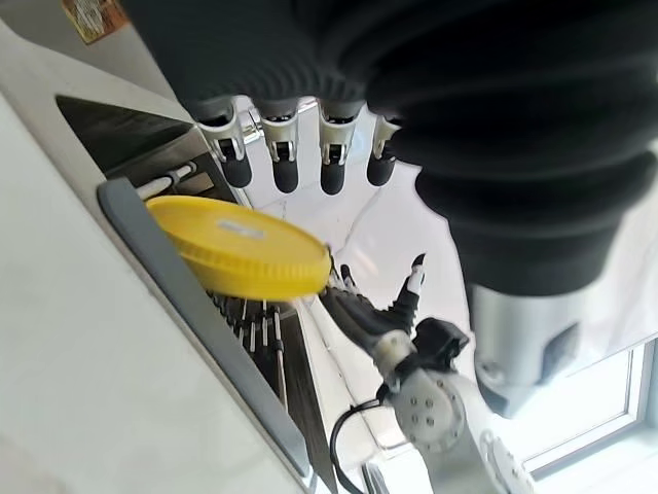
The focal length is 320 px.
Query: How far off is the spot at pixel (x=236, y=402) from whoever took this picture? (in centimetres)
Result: 18.8 cm
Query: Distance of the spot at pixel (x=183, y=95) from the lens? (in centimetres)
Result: 8.1 cm
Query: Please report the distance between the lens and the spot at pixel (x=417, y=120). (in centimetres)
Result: 6.2 cm
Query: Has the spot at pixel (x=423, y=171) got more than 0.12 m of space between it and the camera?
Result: nope
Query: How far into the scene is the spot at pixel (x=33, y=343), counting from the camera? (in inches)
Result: 3.6 in
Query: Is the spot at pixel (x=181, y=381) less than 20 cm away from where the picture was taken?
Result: yep
